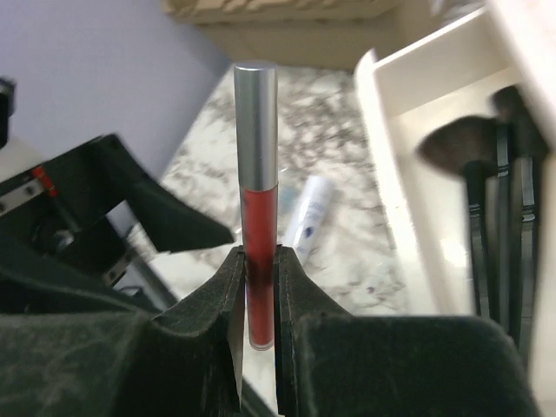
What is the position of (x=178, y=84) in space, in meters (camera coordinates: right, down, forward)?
(-0.223, -0.276, 0.739)

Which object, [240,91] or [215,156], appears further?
[215,156]

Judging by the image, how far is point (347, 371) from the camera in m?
0.030

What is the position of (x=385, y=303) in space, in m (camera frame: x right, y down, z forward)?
(0.129, 0.114, 0.418)

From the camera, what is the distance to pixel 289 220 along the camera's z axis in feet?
1.744

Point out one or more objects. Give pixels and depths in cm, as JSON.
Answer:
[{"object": "open drawer", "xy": [409, 174], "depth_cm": 27.6}]

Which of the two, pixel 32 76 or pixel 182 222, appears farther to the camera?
pixel 32 76

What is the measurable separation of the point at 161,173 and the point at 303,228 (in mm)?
470

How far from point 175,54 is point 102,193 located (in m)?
0.566

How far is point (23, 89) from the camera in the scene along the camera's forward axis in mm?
562

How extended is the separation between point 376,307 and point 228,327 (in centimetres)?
38.5

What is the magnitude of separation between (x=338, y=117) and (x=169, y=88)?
0.398 metres

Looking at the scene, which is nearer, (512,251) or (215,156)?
(512,251)

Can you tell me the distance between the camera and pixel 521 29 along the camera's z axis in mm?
181

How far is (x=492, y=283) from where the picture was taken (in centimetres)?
21.7

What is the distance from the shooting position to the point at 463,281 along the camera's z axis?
238 millimetres

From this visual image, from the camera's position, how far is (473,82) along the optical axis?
0.903ft

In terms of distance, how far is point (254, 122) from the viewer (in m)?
0.102
